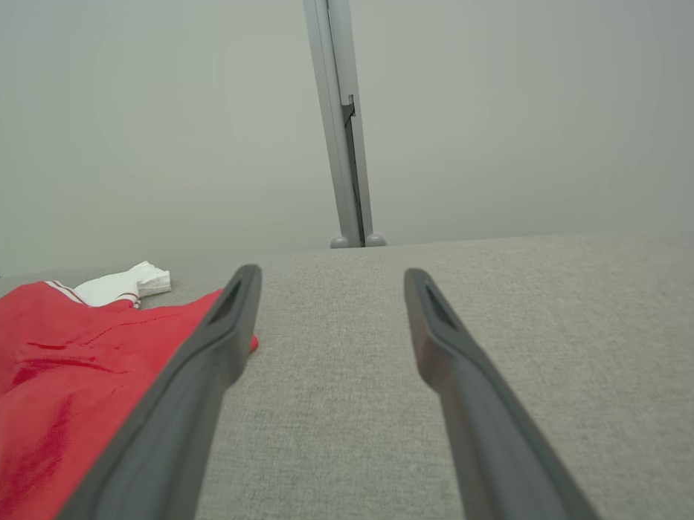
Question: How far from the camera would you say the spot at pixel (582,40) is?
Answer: The camera is 506 millimeters from the spot at pixel (582,40).

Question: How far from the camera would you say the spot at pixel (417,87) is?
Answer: The camera is 563 millimeters from the spot at pixel (417,87).

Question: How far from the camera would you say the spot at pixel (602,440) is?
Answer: The camera is 180 millimeters from the spot at pixel (602,440).

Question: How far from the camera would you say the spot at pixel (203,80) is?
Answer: The camera is 599 millimeters from the spot at pixel (203,80).

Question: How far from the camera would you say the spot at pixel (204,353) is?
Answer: The camera is 74 millimeters from the spot at pixel (204,353).

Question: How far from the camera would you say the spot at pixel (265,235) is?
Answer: The camera is 727 millimeters from the spot at pixel (265,235).

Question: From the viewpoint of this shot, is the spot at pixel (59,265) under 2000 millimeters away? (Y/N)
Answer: Y.

